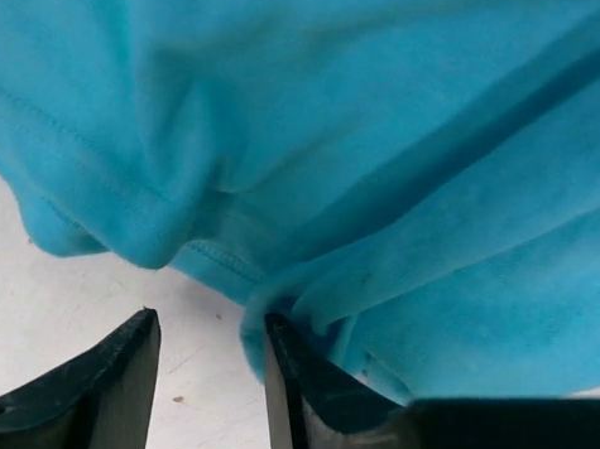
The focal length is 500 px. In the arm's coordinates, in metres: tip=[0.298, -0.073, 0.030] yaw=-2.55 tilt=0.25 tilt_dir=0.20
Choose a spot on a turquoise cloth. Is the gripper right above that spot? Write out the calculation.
Turquoise cloth: pixel (385, 150)
Where the gripper would land: (218, 295)
Gap right in the picture ≈ 0.040 m
Gap up in the picture ≈ 0.056 m
Picture right, in the arm's axes = (cos(yaw), sin(yaw)) = (cos(-2.55), sin(-2.55)) = (-0.830, -0.558)
Picture up, in the arm's axes = (-sin(yaw), cos(yaw)) = (0.558, -0.830)
Move = gap right × picture right + gap up × picture up = 0.040 × (-0.830, -0.558) + 0.056 × (0.558, -0.830) = (-0.002, -0.069) m
Target = tip + move = (0.298, -0.073) + (-0.002, -0.069) = (0.296, -0.142) m
Distance to move = √((-0.002)² + (-0.069)²) = 0.069 m
Lined up (within 0.02 m)? 0.069 ≥ 0.02, so no
